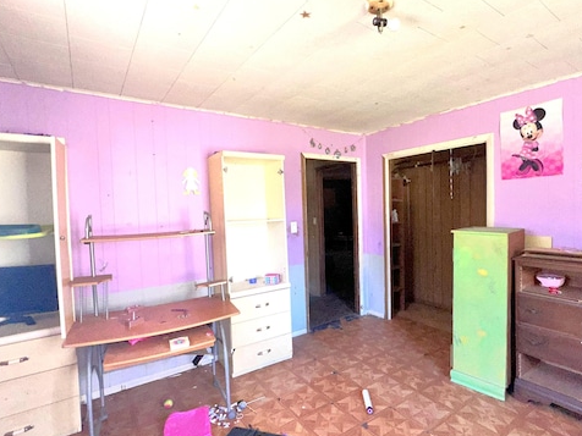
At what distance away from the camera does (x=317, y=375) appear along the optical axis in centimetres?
281

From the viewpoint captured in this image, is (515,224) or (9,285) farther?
(515,224)

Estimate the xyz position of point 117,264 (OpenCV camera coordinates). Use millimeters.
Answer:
(-1425, 389, 2790)

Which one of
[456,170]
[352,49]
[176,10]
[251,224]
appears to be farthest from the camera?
[456,170]

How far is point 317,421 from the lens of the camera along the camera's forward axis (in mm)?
2203

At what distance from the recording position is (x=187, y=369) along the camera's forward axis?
10.1ft

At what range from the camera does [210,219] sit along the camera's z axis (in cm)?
304

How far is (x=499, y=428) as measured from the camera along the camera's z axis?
201cm

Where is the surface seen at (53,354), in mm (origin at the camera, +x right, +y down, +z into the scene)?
(-1513, 881, 2181)

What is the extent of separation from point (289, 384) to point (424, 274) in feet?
9.17

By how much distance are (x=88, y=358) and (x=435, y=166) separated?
425 cm

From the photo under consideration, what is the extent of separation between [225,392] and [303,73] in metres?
2.55

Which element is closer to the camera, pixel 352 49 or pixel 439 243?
pixel 352 49

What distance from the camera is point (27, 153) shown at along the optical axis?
242 centimetres

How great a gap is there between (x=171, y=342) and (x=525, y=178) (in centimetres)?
311

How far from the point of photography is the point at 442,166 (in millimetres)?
4220

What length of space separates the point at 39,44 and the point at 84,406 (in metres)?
2.52

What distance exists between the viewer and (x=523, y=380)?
2.26m

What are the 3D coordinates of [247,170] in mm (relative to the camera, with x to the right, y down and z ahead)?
(-437, -500, 3411)

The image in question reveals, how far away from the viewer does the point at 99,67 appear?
87.7 inches

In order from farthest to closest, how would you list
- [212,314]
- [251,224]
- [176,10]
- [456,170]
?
1. [456,170]
2. [251,224]
3. [212,314]
4. [176,10]

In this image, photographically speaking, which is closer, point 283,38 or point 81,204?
point 283,38

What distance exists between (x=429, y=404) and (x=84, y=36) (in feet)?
10.6
